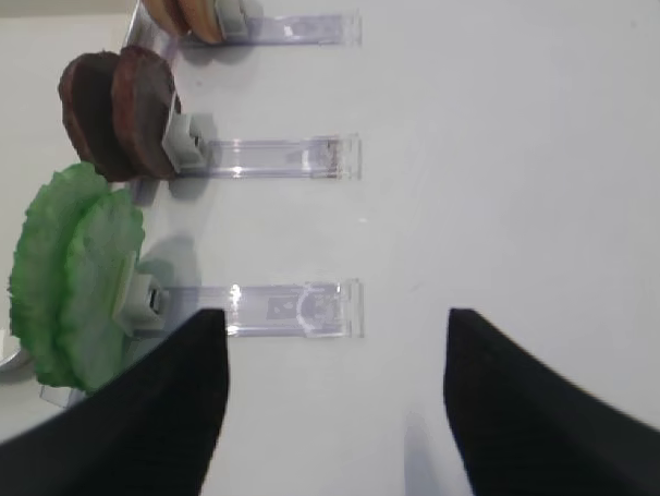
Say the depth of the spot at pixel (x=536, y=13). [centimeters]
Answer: 47.0
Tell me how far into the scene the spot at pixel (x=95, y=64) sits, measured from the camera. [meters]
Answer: 0.351
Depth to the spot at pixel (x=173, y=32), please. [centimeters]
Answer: 43.7
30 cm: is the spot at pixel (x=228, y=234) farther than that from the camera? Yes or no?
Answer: yes
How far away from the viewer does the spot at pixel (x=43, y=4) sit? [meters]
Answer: 0.504
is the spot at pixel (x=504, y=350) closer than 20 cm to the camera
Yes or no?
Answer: yes
